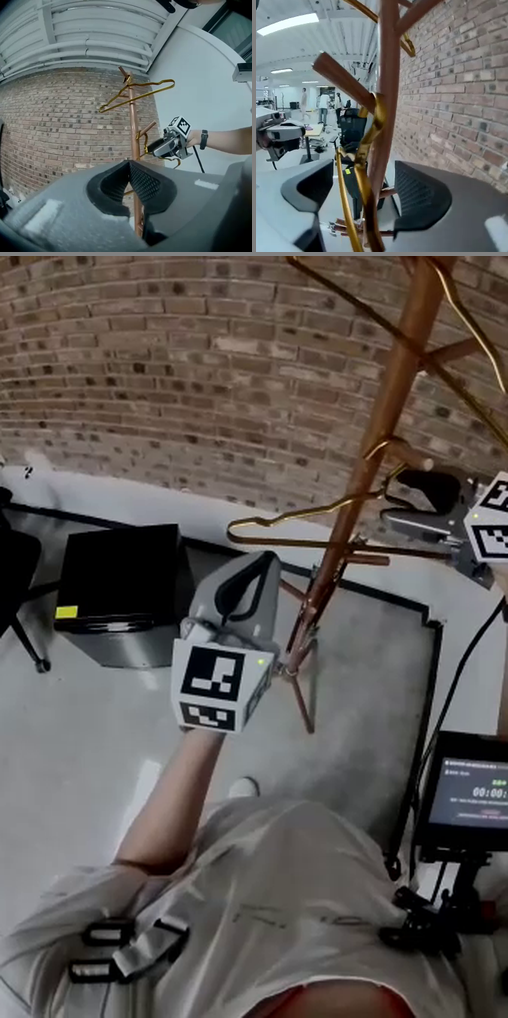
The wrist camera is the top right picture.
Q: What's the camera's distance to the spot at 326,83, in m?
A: About 3.636 m.
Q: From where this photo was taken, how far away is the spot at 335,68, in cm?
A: 7.8 cm, roughly.
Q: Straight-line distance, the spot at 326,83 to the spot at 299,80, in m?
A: Straight line: 1.431 m.
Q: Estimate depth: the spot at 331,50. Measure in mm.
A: It's about 2126 mm away.
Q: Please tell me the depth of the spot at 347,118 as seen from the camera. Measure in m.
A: Close to 1.614 m.
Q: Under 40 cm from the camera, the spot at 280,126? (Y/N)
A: Y
